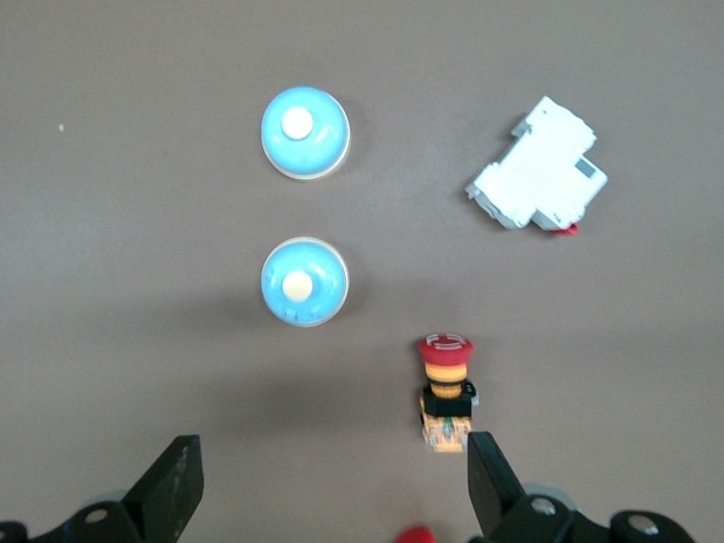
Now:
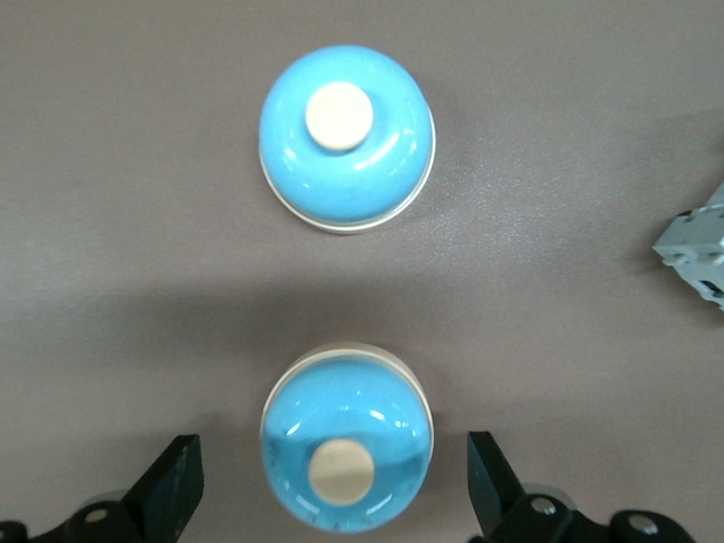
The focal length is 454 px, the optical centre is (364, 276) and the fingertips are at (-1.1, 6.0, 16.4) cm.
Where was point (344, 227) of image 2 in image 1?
[302, 177]
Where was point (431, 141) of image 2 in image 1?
[345, 132]
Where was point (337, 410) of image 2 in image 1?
[297, 263]
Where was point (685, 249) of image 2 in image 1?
[477, 190]
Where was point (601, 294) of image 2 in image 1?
[438, 213]
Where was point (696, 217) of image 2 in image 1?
[482, 173]
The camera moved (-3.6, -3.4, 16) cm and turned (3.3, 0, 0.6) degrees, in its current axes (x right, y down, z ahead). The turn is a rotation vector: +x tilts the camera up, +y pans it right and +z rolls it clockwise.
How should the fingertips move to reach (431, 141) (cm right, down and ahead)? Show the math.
Match in image 1: (345, 132)
Lens distortion: small
Corrected for the turn = (345, 132) rotated by (-3.3, 0, -0.6) degrees = (344, 160)
Parallax in x = 344 - 431 = -87 px
Pixels from centre = 344 - 364 = -20 px
Depth = (focal length × move right - pixels from centre × move ahead) / parallax = (454 × (-3.6) - (-20) × 16) / (-87) = (-1634.4 - (-320)) / (-87) = -1314.4 / (-87) = 15.1 cm
Right of the camera = (x - centre x) × depth / focal length = (431 - 364) × 15.1 / 454 = 2.2 cm
Down from the camera = (y - centre y) × depth / focal length = (141 - 276) × 15.1 / 454 = -4.5 cm
From the fingertips = (right, down, depth) - fingertips = (2.2, -4.5, 15.1) - (-1.1, 6.0, 16.4) = (3.3, -10.5, -1.3) cm
Is that point where the fingertips would close? no
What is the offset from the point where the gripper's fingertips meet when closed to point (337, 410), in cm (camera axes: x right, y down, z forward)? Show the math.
Match in image 1: (297, 263)
Lens distortion: small
Corrected for the turn = (297, 263) rotated by (-3.3, 0, -0.6) degrees = (297, 290)
Parallax in y = 290 - 410 = -120 px
Pixels from centre = 290 - 276 = 14 px
Depth = (focal length × move down - pixels from centre × move ahead) / parallax = (454 × (-3.4) - 14 × 16) / (-120) = (-1543.6 - 224) / (-120) = -1767.6 / (-120) = 14.7 cm
Right of the camera = (x - centre x) × depth / focal length = (337 - 364) × 14.7 / 454 = -0.9 cm
Down from the camera = (y - centre y) × depth / focal length = (410 - 276) × 14.7 / 454 = 4.3 cm
From the fingertips = (right, down, depth) - fingertips = (-0.9, 4.3, 14.7) - (-1.1, 6.0, 16.4) = (0.2, -1.7, -1.7) cm
Is that point where the fingertips would close? no
